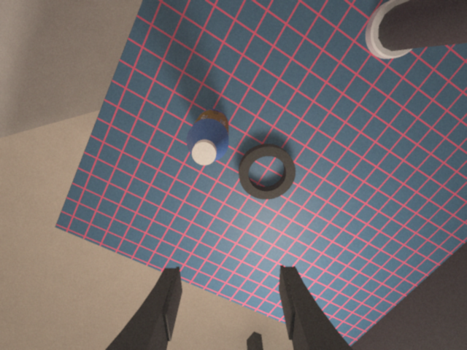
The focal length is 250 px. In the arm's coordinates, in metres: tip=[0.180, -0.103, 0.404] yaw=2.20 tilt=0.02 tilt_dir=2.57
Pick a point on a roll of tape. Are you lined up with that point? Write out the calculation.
Roll of tape: pixel (277, 186)
Going straight down, the gripper lands at: (229, 124)
Offset right in the picture: about 0.097 m
Offset up in the picture: about -0.128 m
Picture right, in the arm's axes = (cos(yaw), sin(yaw)) = (cos(2.20), sin(2.20)) = (-0.589, 0.808)
Picture up, in the arm's axes = (-sin(yaw), cos(yaw)) = (-0.808, -0.589)
Move = offset right * picture right + offset up * picture up = 0.097 * (-0.589, 0.808) + (-0.128) * (-0.808, -0.589) = (0.046, 0.154) m
Target = tip + move = (0.180, -0.103) + (0.046, 0.154) = (0.226, 0.051) m
Length of the move = sqrt(0.046^2 + 0.154^2) = 0.161 m
Lined up (within 0.02 m)? 0.161 >= 0.02, so no
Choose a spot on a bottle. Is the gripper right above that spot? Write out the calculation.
Bottle: pixel (208, 134)
Going straight down, the gripper lands at: (229, 124)
Offset right in the picture: about -0.028 m
Offset up in the picture: about 0.017 m, ignoring height (the point only appears below the landing spot because of the viewpoint)
Picture right, in the arm's axes = (cos(yaw), sin(yaw)) = (cos(2.20), sin(2.20)) = (-0.589, 0.808)
Picture up, in the arm's axes = (-sin(yaw), cos(yaw)) = (-0.808, -0.589)
Move = offset right * picture right + offset up * picture up = -0.028 * (-0.589, 0.808) + 0.017 * (-0.808, -0.589) = (0.003, -0.033) m
Target = tip + move = (0.180, -0.103) + (0.003, -0.033) = (0.183, -0.136) m
Length of the move = sqrt(0.003^2 + (-0.033)^2) = 0.033 m
Lined up (within 0.02 m)? 0.033 >= 0.02, so no
